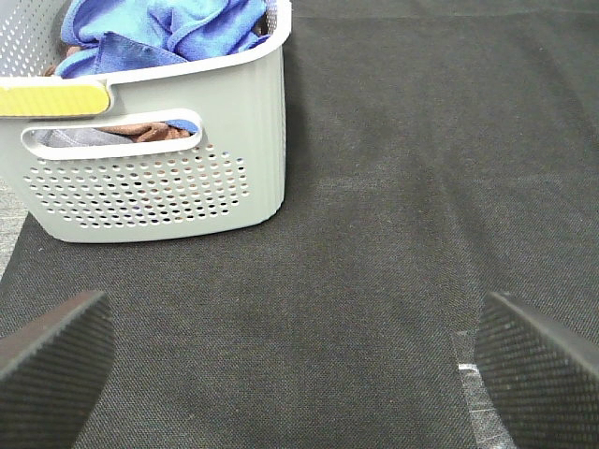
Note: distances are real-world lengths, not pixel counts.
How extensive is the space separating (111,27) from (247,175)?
0.880 feet

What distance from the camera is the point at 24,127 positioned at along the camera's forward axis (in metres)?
0.31

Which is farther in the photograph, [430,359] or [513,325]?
[430,359]

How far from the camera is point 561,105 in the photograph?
552 mm

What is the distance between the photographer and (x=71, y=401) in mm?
100

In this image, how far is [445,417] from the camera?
332 millimetres

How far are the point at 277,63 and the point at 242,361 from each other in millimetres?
228

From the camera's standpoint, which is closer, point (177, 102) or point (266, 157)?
point (177, 102)

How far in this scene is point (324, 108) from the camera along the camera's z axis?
1.844ft

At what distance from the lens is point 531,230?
0.44 metres

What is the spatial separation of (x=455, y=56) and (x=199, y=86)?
0.44 meters

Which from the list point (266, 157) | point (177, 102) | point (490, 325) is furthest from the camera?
point (266, 157)

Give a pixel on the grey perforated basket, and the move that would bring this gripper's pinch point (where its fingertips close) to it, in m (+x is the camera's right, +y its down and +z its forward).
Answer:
(160,186), offset (-0.110, -0.046, 0.251)

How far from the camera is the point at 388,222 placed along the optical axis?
1.467ft

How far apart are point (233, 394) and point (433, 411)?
14.7 centimetres

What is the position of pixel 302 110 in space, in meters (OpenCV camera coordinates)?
(0.006, -0.113, 0.559)

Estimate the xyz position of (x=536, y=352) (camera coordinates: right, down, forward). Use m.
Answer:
(0.050, 0.031, 0.097)

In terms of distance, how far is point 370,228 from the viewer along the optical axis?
443 mm
